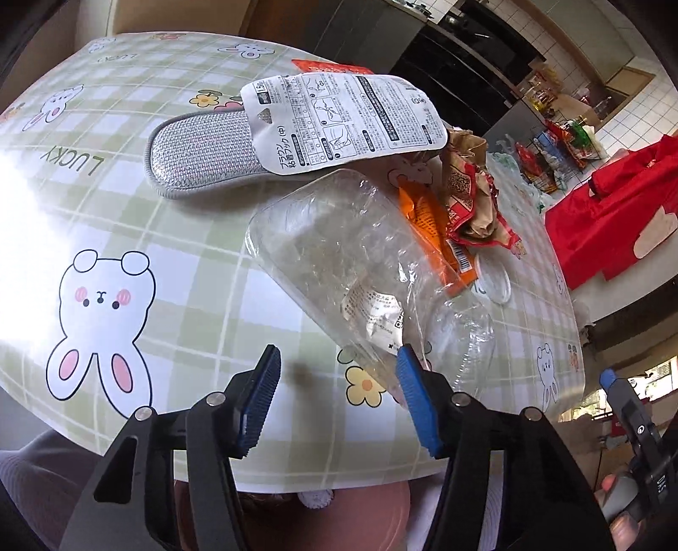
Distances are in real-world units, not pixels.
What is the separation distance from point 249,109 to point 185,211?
92 millimetres

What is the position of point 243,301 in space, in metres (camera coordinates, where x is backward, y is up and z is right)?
(-0.137, -0.011, -0.052)

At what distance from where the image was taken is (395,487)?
0.420 ft

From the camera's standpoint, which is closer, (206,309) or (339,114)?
(206,309)

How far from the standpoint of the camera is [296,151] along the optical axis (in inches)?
6.78

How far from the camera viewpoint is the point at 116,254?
11.1 cm

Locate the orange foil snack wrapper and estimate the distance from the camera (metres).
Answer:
[441,237], 0.226 metres

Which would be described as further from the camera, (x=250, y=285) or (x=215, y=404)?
(x=250, y=285)

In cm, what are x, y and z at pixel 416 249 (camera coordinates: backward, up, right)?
(-20.6, 2.6, 6.5)

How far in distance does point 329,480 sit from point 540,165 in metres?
1.84

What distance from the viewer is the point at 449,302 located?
0.20 m

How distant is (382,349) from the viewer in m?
0.16

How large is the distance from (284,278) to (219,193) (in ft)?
0.25

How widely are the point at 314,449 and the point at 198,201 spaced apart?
6.52 inches

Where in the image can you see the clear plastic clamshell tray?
[339,259]

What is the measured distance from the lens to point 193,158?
0.14 meters

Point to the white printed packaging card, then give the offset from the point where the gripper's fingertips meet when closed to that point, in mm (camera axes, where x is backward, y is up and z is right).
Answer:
(343, 119), offset (-50, 165, 6)

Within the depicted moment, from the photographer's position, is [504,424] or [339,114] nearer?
[504,424]

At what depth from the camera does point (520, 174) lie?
113.7 cm

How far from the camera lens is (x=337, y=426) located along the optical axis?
13.0cm
